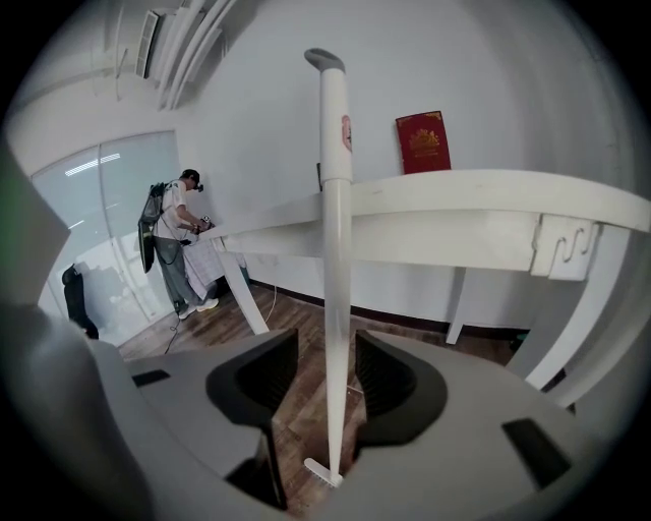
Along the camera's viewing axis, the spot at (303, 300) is 126 cm out.
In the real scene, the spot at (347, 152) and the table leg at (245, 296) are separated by 56 cm, point to point.
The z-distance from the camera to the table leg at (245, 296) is 51 cm.
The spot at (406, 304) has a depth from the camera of 75 cm.
